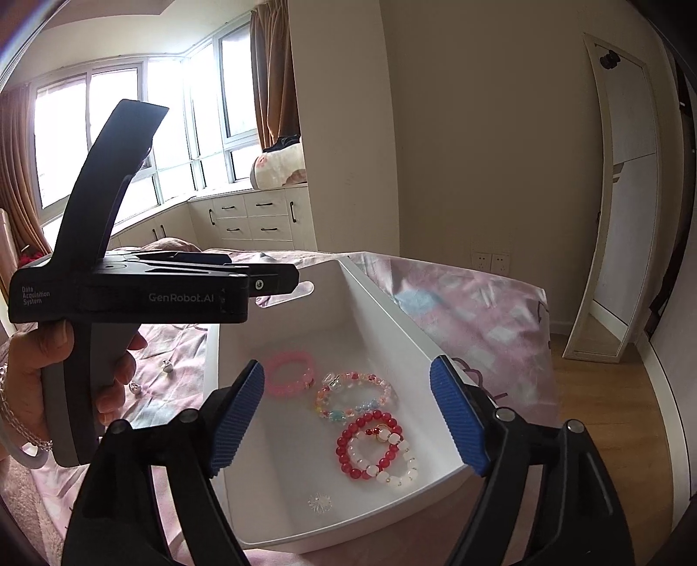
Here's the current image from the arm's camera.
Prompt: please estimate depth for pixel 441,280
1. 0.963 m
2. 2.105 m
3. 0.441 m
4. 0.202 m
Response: 3

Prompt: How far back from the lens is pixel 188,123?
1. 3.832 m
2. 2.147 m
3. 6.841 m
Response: 2

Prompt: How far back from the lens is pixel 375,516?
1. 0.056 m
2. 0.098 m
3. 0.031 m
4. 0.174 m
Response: 2

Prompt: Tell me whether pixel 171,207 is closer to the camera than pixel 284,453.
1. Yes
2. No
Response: 2

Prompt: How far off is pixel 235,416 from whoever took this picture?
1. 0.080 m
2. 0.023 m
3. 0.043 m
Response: 1

